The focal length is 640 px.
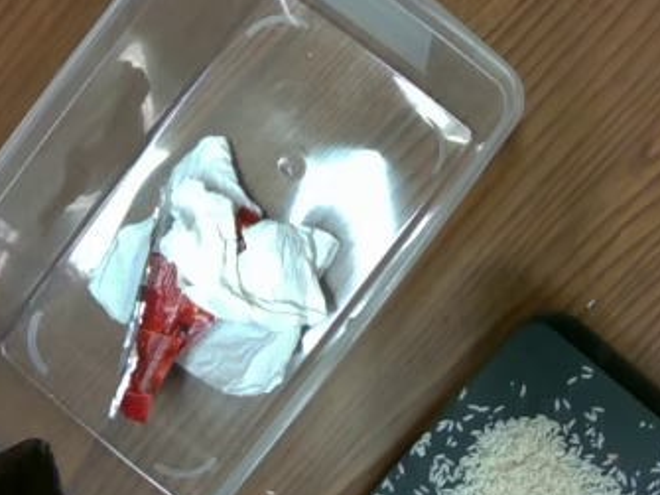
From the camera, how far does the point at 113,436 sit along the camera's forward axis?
40.4 centimetres

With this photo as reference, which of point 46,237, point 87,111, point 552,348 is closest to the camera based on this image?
point 87,111

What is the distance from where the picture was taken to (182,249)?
356mm

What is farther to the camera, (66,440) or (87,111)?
(66,440)

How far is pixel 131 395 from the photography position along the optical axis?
1.168ft

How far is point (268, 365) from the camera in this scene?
35.5 cm

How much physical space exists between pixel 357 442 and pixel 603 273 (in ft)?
0.583

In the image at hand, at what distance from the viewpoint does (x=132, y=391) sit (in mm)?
357

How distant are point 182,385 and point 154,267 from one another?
0.269 feet

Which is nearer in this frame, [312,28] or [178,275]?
[178,275]

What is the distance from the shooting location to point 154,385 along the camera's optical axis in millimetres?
359

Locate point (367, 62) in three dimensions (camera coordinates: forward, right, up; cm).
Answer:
(38.5, 2.3, 11.2)

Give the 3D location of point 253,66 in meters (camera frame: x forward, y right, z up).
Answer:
(0.395, -0.047, 0.111)

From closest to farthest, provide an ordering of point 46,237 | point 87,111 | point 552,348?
point 87,111 → point 552,348 → point 46,237

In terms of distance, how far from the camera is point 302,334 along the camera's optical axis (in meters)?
0.364

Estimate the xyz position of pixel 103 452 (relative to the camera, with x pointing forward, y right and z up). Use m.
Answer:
(0.405, -0.140, -0.128)

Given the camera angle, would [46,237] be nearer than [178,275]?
No

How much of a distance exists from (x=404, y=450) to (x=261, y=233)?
15.5cm

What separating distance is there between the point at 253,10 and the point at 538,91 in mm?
180

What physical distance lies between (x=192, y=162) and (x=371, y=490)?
223 mm

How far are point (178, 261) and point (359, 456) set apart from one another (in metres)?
0.158

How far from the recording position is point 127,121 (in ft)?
1.262

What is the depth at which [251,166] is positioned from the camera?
394mm
